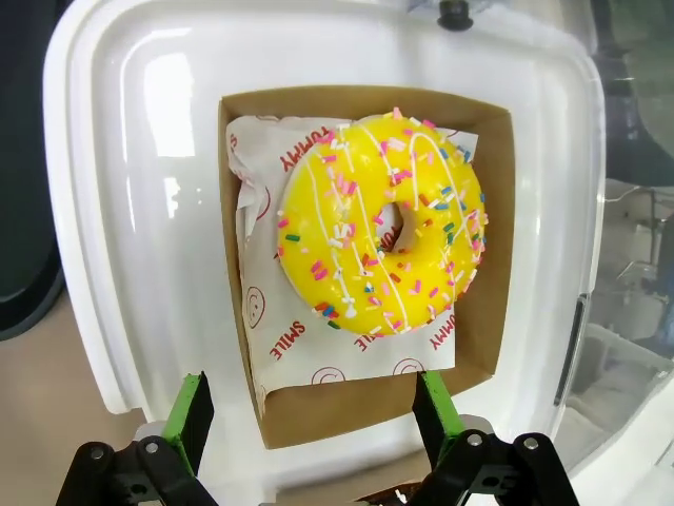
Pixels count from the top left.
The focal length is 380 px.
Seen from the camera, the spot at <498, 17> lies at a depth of 15cm.
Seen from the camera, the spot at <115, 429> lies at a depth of 17cm.
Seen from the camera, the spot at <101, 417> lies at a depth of 17cm.
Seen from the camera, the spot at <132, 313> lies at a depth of 16cm.
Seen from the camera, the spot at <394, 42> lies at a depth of 15cm.
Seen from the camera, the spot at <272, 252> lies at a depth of 16cm.
